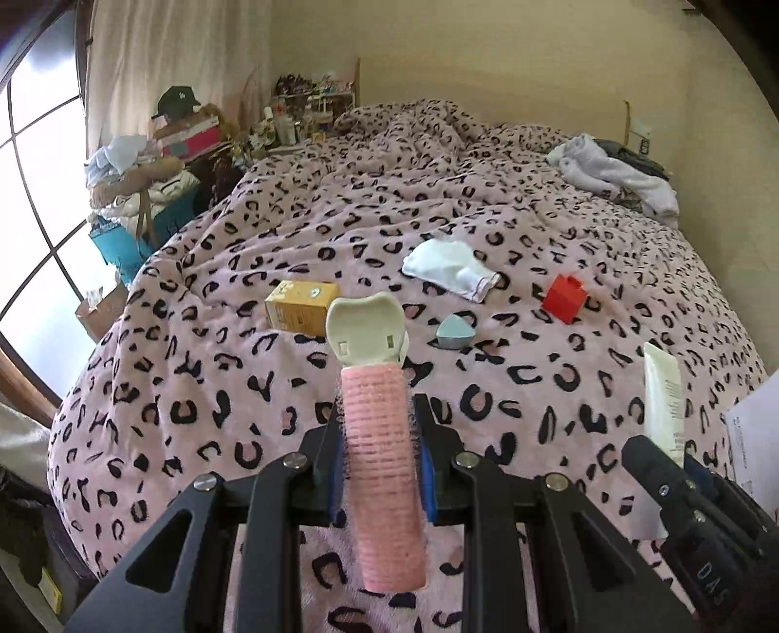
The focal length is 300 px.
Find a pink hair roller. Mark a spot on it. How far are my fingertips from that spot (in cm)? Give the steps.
Where the fingertips would meet: at (380, 404), depth ≈ 13.1 cm
Pink hair roller: at (382, 468), depth ≈ 8.6 cm
Ahead = object depth − fingertip depth = 8.6 − 13.1 = -4.5 cm
Right of the fingertips ≈ 0.1 cm
Down from the fingertips ≈ 1.0 cm
Total distance = √(ahead² + right² + down²) = √((-4.5)² + 0.1² + 1.0²) = 4.6 cm
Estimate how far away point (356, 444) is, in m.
0.089
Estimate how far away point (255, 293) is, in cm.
38.8
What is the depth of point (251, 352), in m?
0.325
